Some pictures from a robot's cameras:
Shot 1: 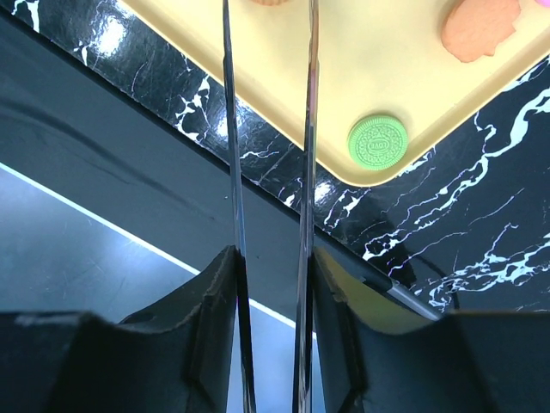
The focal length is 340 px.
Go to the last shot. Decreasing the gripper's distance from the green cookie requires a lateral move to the right.
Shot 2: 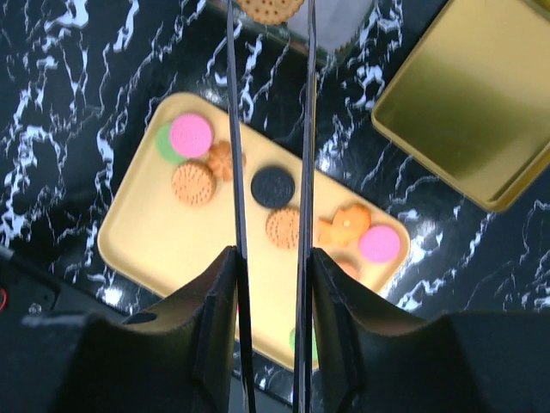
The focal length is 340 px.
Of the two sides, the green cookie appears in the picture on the left.
